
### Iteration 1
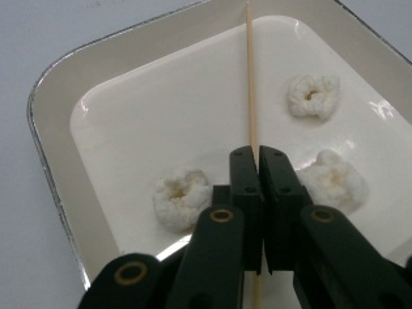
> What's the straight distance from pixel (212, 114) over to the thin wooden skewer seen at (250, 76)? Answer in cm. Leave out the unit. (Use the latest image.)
2.8
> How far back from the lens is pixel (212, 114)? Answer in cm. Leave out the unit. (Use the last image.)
13.1

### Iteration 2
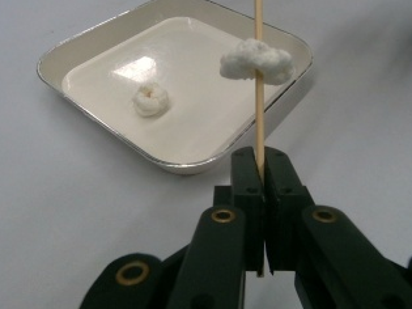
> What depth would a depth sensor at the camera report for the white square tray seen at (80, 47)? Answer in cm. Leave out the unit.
21.6
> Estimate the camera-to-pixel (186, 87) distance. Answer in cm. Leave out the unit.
20.3
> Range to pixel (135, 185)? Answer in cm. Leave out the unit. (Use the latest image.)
15.8

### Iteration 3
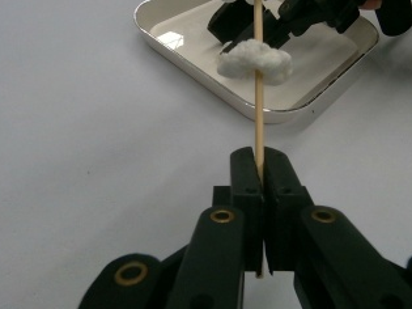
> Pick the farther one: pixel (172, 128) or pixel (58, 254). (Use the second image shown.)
pixel (172, 128)

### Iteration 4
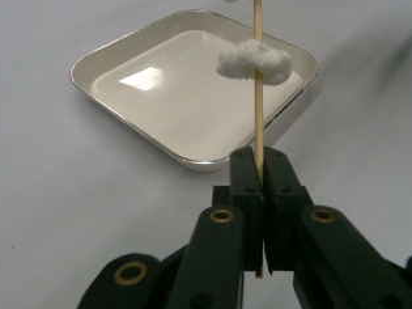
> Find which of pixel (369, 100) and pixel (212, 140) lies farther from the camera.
pixel (369, 100)

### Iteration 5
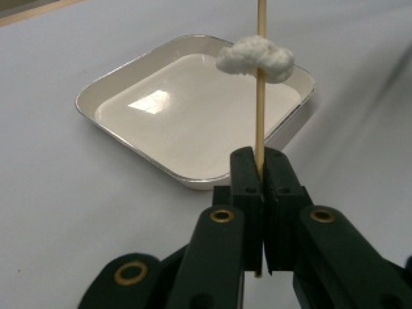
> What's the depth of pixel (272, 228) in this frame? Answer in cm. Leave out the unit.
7.5
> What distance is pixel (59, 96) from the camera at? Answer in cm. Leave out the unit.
26.2
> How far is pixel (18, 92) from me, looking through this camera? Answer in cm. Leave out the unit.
26.9
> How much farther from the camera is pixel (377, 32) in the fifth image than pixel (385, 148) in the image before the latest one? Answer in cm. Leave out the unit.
12.9
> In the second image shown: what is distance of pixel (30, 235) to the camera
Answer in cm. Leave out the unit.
14.2
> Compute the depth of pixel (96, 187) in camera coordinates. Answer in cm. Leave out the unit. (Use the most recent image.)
18.8
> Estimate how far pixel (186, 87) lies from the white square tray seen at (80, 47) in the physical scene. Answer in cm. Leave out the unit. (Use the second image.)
8.6
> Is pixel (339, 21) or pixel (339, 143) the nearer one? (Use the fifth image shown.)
pixel (339, 143)
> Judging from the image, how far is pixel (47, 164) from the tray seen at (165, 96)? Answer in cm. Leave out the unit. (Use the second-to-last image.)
9.2
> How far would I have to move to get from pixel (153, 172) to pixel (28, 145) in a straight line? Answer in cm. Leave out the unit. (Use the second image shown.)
7.9
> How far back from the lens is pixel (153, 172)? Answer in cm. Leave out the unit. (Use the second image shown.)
16.3
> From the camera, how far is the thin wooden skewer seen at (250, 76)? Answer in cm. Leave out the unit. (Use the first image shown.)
13.7
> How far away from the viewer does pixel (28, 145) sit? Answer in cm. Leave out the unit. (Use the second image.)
17.6
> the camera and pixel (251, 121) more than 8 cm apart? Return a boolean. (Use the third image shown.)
true
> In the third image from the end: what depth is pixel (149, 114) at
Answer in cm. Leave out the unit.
18.0
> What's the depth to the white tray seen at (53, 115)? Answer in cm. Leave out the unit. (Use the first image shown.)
12.5
